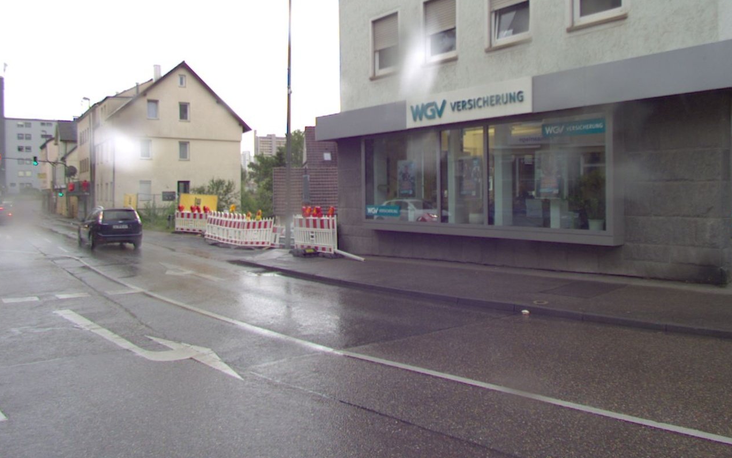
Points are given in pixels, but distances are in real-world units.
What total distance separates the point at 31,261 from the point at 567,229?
48.9 feet

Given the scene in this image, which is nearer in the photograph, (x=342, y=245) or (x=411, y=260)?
(x=411, y=260)

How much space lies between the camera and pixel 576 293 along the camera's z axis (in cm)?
1078

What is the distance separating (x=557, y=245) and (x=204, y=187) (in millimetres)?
36283

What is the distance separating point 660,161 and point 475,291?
366 centimetres

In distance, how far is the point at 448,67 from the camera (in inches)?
507

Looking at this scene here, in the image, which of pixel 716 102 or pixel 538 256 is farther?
pixel 538 256

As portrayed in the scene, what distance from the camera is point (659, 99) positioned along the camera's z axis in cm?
944

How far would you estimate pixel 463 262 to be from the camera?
12908 millimetres

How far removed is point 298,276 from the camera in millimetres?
12848

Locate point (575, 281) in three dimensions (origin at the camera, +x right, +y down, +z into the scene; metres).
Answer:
(3.70, 0.90, 10.40)

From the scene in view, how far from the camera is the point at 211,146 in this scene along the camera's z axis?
43700mm

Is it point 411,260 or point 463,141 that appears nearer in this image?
point 463,141

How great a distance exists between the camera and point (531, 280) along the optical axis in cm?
1054

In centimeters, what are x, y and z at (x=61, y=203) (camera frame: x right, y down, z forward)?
(-3674, -294, 6803)

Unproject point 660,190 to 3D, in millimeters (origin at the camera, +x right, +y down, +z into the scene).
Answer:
(4813, -623, 9559)

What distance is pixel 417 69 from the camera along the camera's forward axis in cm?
1364

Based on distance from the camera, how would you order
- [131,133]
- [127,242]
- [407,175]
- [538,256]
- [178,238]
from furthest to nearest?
1. [131,133]
2. [178,238]
3. [127,242]
4. [407,175]
5. [538,256]

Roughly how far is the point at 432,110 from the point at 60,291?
322 inches

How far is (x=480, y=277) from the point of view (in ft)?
36.8

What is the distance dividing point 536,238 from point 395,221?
6.49 m

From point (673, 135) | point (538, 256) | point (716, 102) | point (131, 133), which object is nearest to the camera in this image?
point (716, 102)

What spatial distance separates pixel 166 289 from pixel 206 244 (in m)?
19.8
